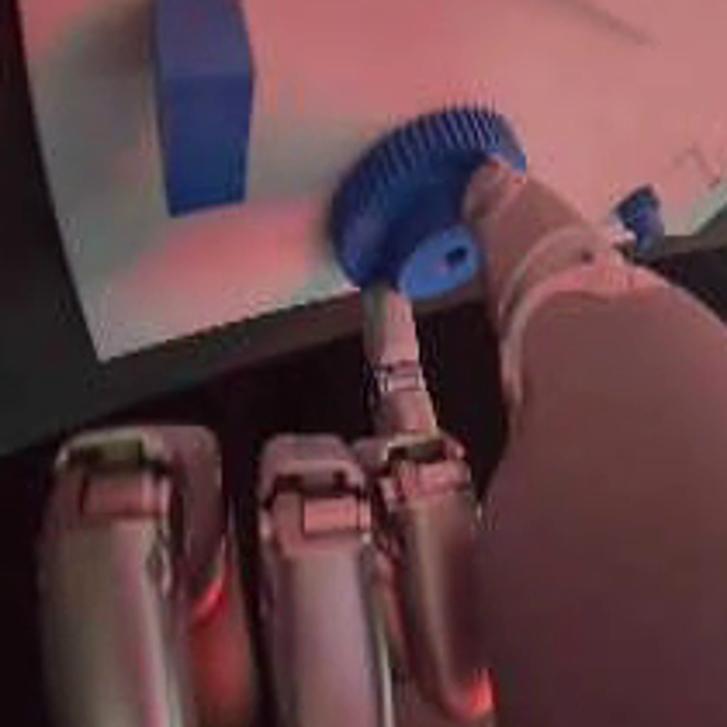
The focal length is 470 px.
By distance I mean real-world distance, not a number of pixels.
Please give distance of point x=372, y=98 from point x=309, y=102.
=> 1.5 centimeters
From this vantage point, how far off is point x=309, y=102?
=> 9.6 centimeters
How much farther than point x=223, y=237 is point x=309, y=302 from the camera?
=> 5.5 centimeters
How far back from the lens is point x=372, y=98?
=> 10.1 centimeters
How far away from the viewer does point x=611, y=36 sit?
=> 10.3 centimeters
